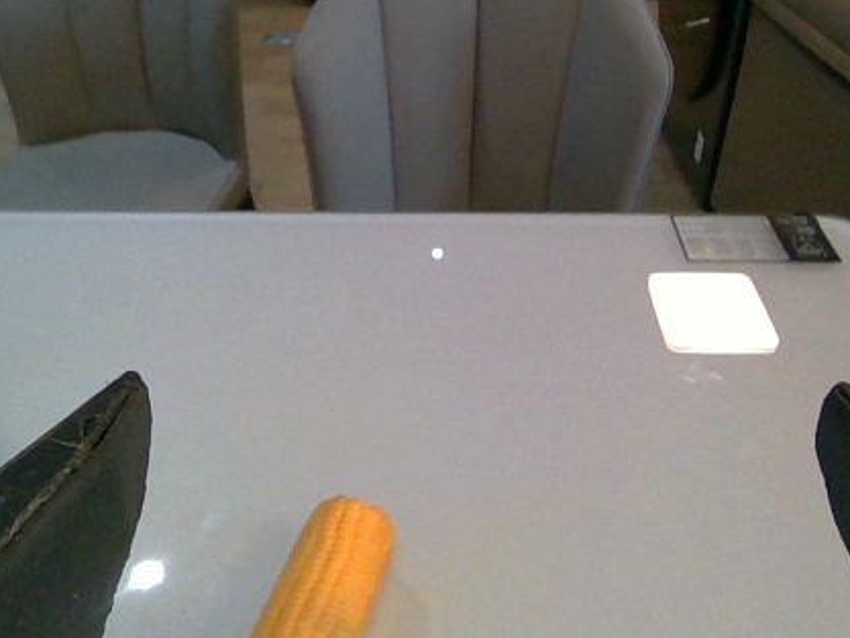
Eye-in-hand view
Of the gripper's right or left sides in the wrist camera view, which one has the corn?
=> left
In the camera image, with column numbers increasing rightward, does the corn have a smaller or larger column number than the gripper?
=> smaller
